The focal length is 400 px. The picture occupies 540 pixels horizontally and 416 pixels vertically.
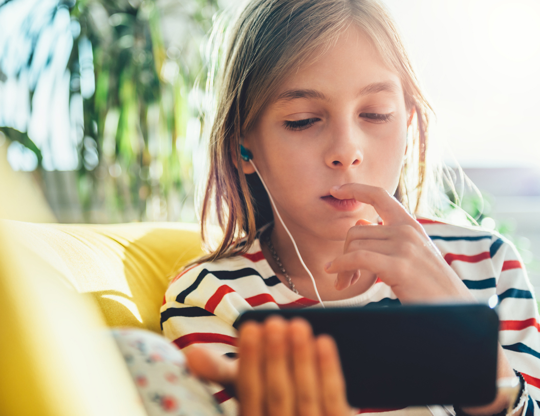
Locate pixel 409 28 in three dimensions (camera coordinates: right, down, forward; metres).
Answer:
(0.29, -0.38, 0.84)

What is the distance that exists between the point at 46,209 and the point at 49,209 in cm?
15

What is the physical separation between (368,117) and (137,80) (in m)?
1.28

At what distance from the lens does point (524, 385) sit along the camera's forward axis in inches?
18.9

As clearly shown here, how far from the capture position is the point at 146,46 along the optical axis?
1665 millimetres

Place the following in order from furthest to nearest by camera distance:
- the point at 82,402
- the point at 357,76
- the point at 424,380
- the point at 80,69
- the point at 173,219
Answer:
the point at 173,219 > the point at 80,69 > the point at 357,76 > the point at 82,402 > the point at 424,380

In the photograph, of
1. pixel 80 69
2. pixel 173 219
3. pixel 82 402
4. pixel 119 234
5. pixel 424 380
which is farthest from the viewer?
pixel 173 219

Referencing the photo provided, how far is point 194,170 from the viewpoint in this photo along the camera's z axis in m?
1.67

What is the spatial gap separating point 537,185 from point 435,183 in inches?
65.9

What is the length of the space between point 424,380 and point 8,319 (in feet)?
1.05

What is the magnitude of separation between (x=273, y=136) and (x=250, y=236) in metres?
0.24

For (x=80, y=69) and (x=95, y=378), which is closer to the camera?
(x=95, y=378)

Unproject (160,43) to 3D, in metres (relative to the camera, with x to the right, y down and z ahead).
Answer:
(-0.45, -0.68, 1.65)

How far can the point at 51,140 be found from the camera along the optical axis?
60.0 inches

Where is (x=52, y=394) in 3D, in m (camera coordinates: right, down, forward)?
(-0.17, 0.15, 0.31)

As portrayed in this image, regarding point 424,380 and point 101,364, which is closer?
point 424,380

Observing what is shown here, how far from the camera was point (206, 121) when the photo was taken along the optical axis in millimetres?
965

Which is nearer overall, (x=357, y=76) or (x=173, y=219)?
(x=357, y=76)

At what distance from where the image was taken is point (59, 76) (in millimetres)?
1521

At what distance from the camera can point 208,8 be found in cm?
178

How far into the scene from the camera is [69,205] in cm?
215

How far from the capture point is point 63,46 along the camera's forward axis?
5.02 ft

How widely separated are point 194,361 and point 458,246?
658 millimetres
